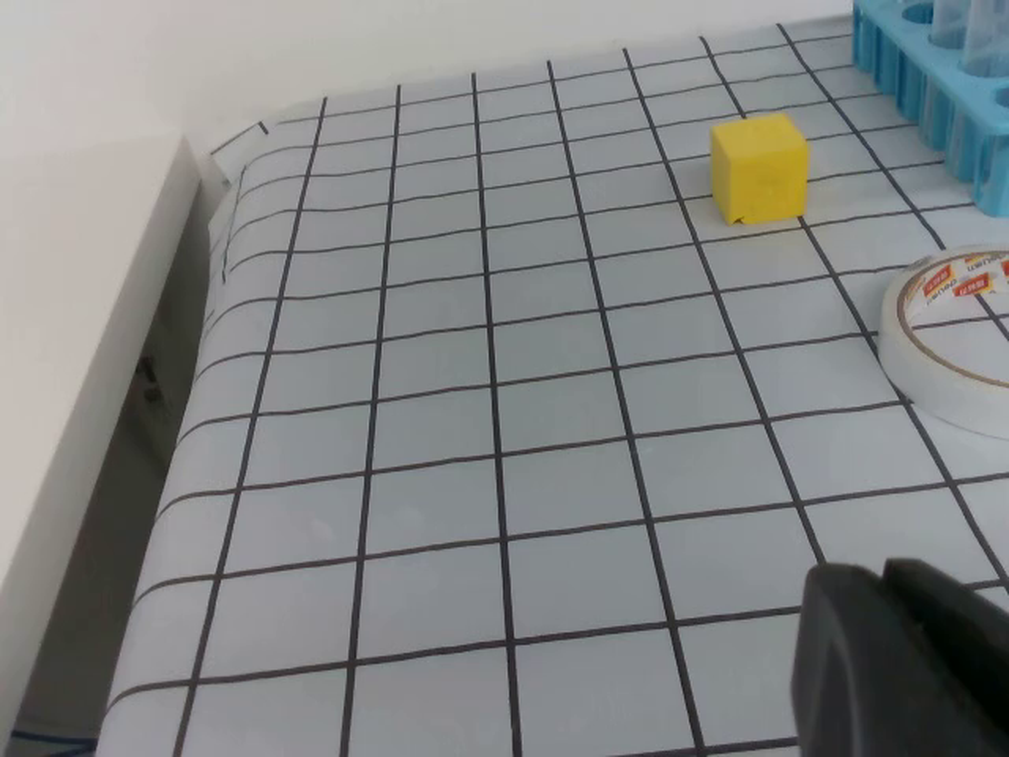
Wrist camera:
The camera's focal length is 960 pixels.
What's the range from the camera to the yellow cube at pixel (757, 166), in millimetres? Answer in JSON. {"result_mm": 440}
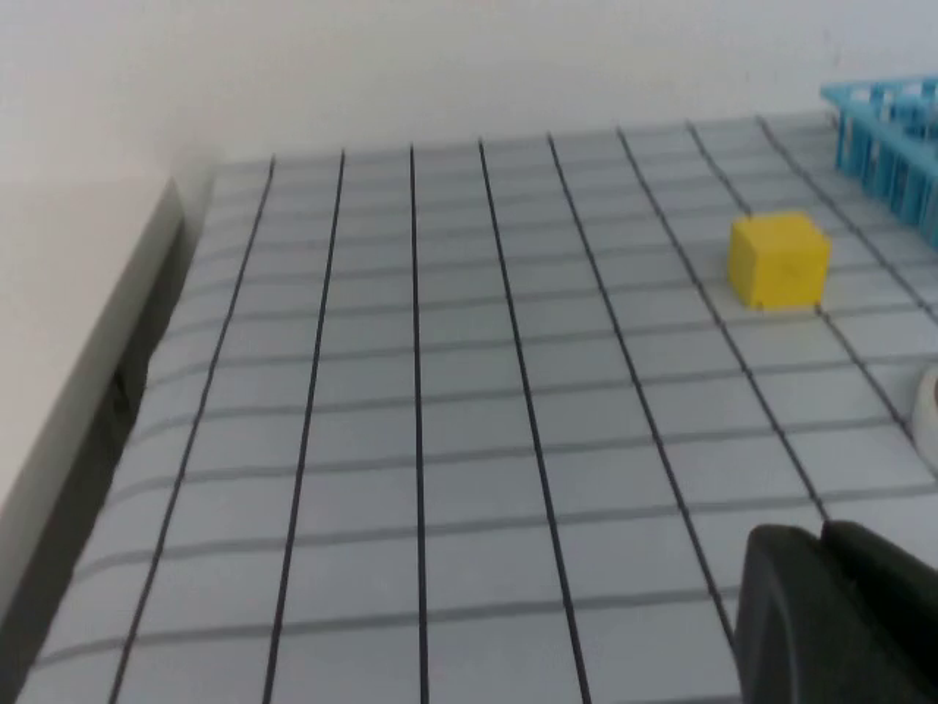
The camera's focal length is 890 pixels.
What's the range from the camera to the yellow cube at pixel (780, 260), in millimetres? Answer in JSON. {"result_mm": 427}
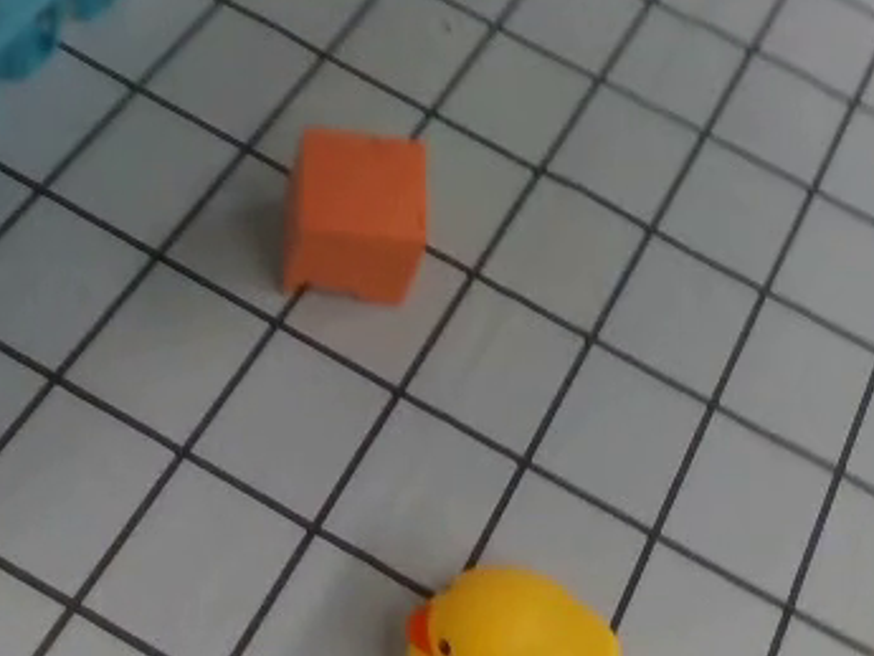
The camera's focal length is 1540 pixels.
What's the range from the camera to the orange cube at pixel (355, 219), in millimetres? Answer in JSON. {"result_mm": 414}
